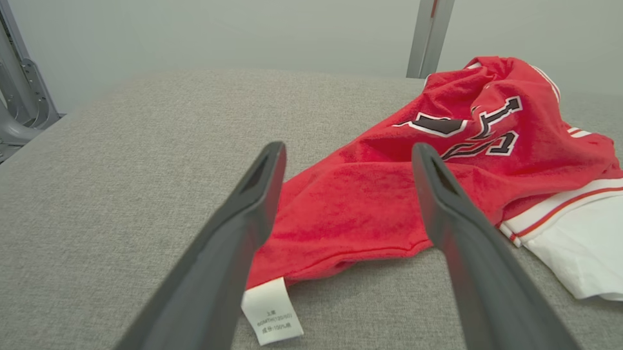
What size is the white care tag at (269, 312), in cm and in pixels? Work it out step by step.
True size ≈ 3.3 cm
Edge pixels: (259, 286), (280, 340)
Apparent size = √((280 − 259)² + (340 − 286)²) = 58 px
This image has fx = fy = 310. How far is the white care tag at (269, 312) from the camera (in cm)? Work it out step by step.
Depth = focal length × true size ÷ apparent size = 310 × 3.3 ÷ 58 = 17.6 cm
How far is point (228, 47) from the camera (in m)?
0.778
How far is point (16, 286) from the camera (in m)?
0.186
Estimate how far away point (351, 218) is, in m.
0.205
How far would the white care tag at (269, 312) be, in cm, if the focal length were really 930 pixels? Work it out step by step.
Depth = focal length × true size ÷ apparent size = 930 × 3.3 ÷ 58 = 52.9 cm
